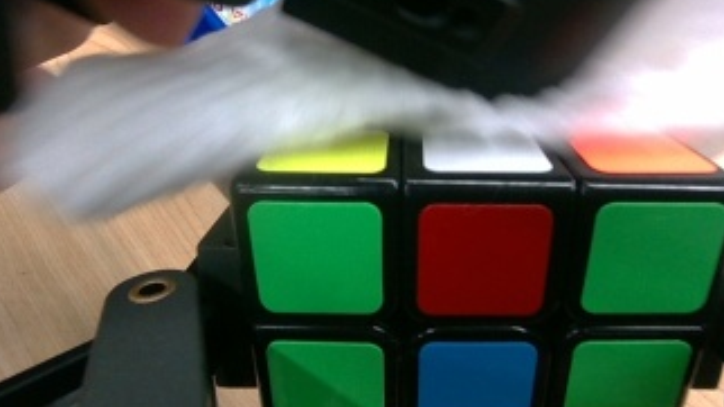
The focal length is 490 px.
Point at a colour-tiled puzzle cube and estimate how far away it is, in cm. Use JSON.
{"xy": [484, 259], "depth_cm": 5.4}
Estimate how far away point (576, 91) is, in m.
0.069
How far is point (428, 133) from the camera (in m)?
0.062
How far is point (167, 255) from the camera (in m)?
0.171
